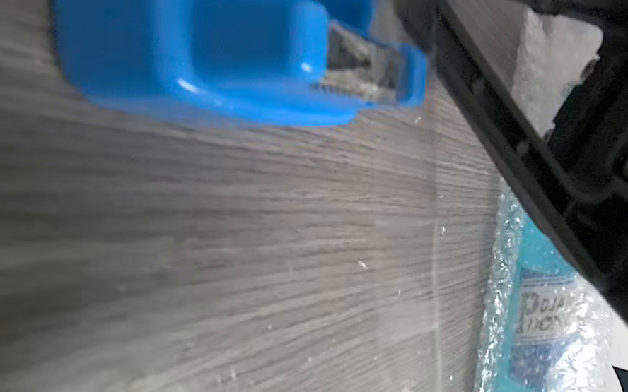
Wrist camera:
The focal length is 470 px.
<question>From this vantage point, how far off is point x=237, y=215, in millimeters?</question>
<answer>120 millimeters.</answer>
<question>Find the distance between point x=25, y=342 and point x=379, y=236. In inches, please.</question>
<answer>4.1 inches.</answer>
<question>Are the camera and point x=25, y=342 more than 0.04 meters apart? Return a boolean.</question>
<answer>True</answer>
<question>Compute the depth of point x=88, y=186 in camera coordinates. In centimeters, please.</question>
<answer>9.4 centimeters.</answer>
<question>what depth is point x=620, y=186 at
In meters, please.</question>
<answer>0.075 meters.</answer>
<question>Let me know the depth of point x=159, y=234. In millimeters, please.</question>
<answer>106 millimeters.</answer>
